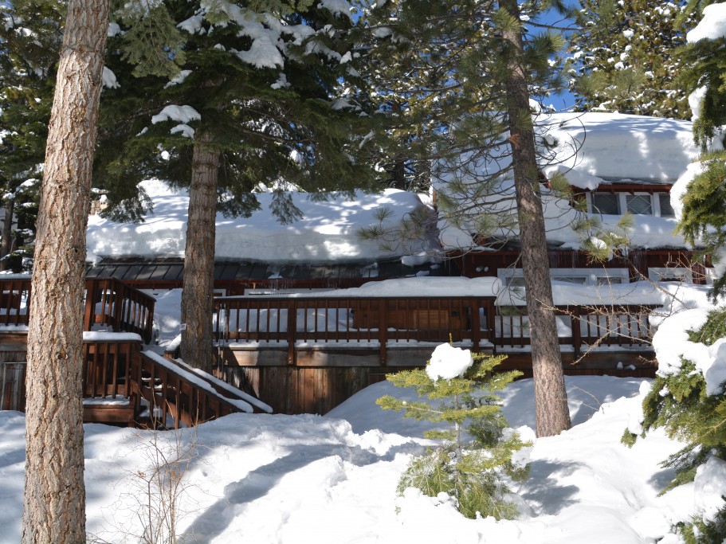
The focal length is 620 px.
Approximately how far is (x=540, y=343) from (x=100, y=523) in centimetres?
560

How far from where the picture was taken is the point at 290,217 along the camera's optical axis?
14.2 metres

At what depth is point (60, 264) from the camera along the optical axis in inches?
204

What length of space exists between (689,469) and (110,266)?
1666 cm

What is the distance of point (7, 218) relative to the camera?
823 inches

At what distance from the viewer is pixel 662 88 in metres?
22.1

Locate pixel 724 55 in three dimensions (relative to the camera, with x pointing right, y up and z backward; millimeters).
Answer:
(2590, 1555, -4397)

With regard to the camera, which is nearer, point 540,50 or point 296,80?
point 540,50

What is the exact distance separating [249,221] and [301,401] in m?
8.07

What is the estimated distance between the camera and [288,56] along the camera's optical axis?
34.2 ft

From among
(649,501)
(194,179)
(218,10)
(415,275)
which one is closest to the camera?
(649,501)

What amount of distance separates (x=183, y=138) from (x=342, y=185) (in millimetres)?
3060

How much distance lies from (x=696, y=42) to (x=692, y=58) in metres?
0.20

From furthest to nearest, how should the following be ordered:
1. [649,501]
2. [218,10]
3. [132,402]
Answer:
[132,402]
[218,10]
[649,501]

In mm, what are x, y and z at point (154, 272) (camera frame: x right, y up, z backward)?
(-5930, -23, -17598)

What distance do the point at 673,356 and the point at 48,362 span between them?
4719 mm

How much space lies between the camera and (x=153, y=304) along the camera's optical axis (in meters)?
13.3

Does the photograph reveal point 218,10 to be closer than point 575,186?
Yes

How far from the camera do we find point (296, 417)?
9606mm

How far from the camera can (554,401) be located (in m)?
8.11

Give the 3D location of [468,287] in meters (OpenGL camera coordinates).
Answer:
(2.17, -0.31, -12.61)

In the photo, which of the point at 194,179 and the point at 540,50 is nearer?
the point at 540,50

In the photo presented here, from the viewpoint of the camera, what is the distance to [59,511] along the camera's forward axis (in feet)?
16.0
